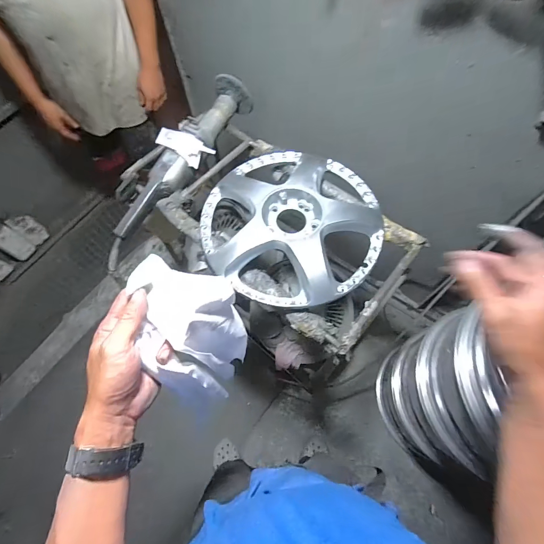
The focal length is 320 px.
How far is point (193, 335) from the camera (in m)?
0.35
